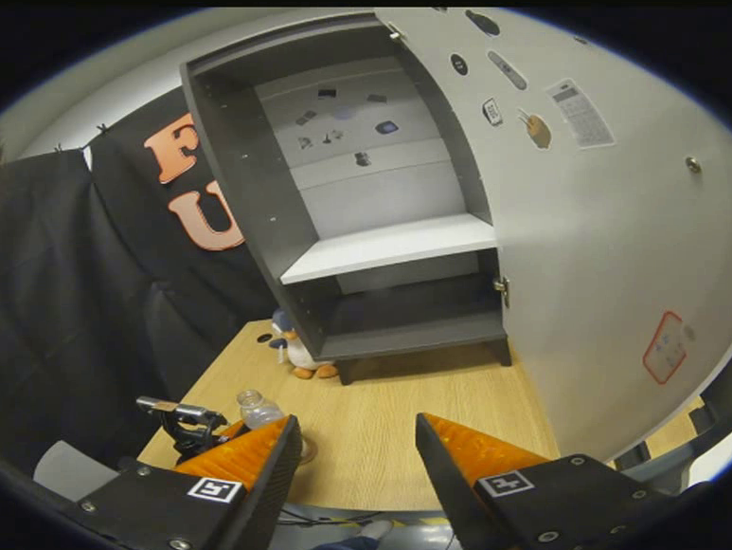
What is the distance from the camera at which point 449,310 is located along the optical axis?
2.075 feet

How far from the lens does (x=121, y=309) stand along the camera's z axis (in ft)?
2.34

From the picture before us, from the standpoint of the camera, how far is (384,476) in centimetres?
36.3

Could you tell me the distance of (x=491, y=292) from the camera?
2.172ft

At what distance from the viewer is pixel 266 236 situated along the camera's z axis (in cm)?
50.0

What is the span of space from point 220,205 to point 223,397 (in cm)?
66.7

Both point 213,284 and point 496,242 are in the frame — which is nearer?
point 496,242

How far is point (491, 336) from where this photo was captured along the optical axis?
1.697 feet

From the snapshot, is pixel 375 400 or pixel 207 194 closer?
pixel 375 400

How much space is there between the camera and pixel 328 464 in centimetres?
41.2

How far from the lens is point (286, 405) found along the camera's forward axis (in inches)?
23.25

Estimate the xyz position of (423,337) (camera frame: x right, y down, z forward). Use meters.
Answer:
(0.118, 0.140, 0.563)

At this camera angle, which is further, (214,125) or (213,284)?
(213,284)

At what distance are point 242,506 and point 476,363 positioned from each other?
23.79 inches

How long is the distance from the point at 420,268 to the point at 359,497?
2.167ft

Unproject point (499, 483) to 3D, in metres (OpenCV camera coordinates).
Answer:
(0.045, 0.070, 0.057)

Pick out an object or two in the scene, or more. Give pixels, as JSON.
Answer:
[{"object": "door", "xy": [595, 241]}]

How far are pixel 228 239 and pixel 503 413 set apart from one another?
0.93 metres
